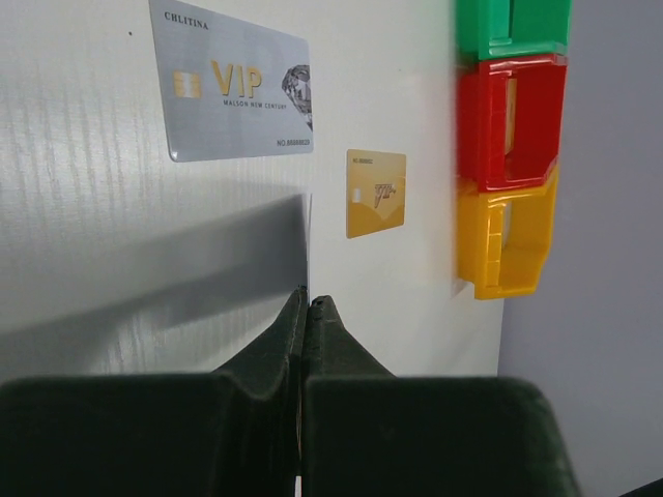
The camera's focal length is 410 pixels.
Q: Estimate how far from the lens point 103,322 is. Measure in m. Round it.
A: 0.13
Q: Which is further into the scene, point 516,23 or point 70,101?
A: point 516,23
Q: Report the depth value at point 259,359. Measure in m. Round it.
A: 0.09
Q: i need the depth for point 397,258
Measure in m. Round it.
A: 0.32
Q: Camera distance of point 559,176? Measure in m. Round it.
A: 0.68
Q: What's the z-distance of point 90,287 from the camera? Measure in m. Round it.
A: 0.12
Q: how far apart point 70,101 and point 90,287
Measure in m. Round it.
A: 0.05
